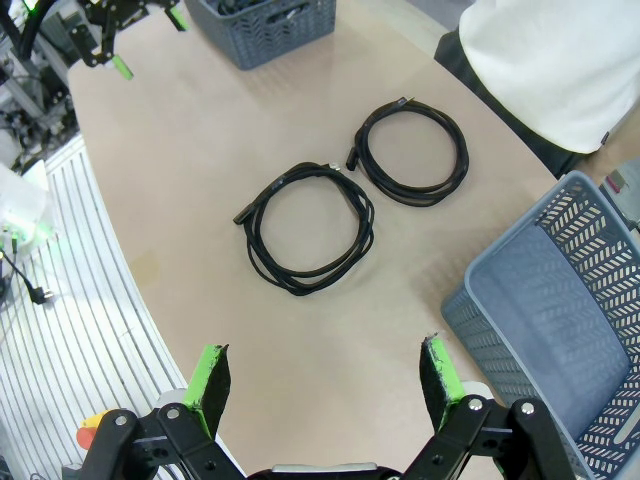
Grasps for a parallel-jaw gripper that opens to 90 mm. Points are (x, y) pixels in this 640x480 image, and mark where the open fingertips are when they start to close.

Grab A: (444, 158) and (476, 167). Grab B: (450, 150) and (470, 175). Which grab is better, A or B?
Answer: A

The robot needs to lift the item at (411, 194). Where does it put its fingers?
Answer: [[448, 160], [473, 169]]

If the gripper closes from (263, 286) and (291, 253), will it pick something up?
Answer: Yes

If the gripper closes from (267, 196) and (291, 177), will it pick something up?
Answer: No

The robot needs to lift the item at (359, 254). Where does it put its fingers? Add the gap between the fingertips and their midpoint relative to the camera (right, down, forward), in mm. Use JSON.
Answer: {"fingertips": [[349, 235], [377, 235]], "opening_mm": 35, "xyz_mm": [54, -15, 447]}

